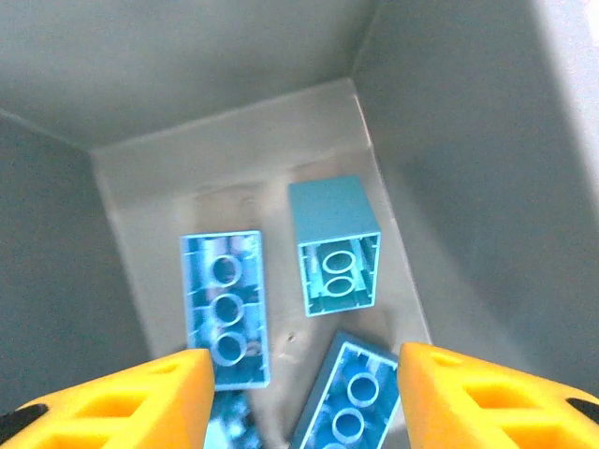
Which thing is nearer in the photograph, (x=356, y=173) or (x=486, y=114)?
(x=486, y=114)

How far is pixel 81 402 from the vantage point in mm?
65

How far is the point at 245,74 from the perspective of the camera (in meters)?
0.14

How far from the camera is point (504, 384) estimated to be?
70 mm

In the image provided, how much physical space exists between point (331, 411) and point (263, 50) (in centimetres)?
14.6

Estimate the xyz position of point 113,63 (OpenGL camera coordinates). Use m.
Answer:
(-0.053, 0.046, -0.103)

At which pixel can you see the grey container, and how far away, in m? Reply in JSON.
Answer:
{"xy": [234, 56], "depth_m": 0.125}

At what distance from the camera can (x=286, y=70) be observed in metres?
0.15

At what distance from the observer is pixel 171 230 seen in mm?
169

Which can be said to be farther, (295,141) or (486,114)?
(295,141)

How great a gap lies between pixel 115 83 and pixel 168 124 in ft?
0.16

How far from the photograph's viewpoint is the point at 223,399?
15.3 cm

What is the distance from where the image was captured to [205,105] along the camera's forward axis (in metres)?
0.16

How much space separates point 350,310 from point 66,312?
11.5 cm

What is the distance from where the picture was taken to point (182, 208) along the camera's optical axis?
0.17m

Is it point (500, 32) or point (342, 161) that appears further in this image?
point (342, 161)

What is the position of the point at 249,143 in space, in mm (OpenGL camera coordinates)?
(-24, 38, -172)

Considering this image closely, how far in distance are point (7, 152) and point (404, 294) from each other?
0.16 metres
